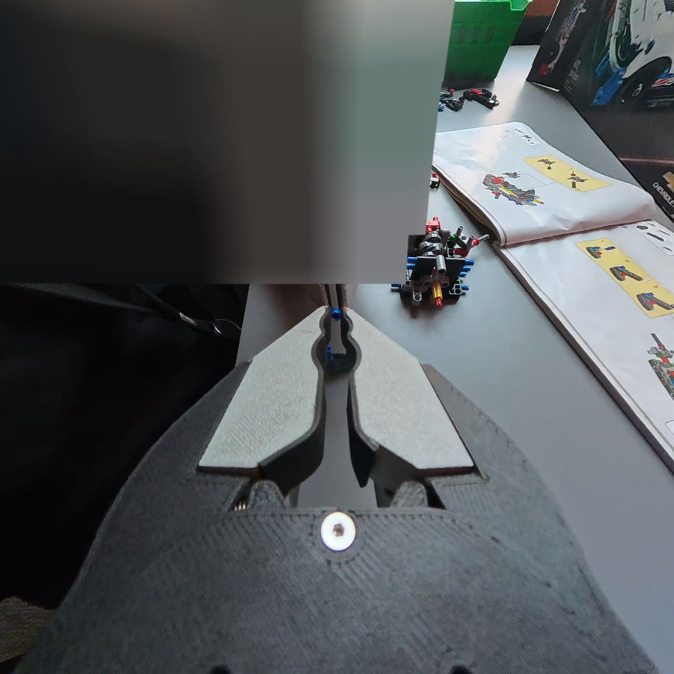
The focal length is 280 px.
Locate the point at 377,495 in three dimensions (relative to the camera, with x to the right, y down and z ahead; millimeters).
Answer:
(26, 100, 178)

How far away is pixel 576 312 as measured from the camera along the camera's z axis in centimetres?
25.0

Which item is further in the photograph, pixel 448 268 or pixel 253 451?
pixel 448 268

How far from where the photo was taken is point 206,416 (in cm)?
7.7

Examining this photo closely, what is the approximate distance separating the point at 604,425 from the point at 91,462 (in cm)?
34.9

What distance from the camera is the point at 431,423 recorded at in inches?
2.96

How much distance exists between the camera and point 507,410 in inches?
8.24

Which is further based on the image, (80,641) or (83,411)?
(83,411)

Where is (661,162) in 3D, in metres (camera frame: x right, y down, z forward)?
(0.389, -0.209, 0.340)

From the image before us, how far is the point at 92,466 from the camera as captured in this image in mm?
181

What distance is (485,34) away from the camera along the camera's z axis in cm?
49.8

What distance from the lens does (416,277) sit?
0.838ft

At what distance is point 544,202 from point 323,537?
415mm

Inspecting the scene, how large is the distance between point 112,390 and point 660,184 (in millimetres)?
600

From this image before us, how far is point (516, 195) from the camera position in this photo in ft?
1.108

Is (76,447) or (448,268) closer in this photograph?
(76,447)

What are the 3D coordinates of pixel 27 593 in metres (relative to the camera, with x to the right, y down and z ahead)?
(-0.249, 0.206, 0.227)

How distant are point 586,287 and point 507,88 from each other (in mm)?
509

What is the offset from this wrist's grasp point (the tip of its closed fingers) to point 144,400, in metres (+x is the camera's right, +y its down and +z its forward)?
(-0.141, 0.060, 0.055)

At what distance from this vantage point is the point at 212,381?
0.257 metres

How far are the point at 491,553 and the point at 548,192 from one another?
427mm

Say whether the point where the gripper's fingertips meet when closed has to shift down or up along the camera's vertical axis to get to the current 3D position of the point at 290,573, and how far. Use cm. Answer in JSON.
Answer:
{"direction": "down", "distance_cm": 5.1}

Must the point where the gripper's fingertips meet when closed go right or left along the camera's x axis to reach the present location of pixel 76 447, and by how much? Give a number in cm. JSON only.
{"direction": "left", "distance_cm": 15.5}

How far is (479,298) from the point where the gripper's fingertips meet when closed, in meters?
0.178

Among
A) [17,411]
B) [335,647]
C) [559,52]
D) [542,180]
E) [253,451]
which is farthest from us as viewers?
[559,52]

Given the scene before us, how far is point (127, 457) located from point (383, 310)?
0.745 feet

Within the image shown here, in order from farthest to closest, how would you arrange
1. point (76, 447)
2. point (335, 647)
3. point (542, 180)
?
point (542, 180), point (76, 447), point (335, 647)
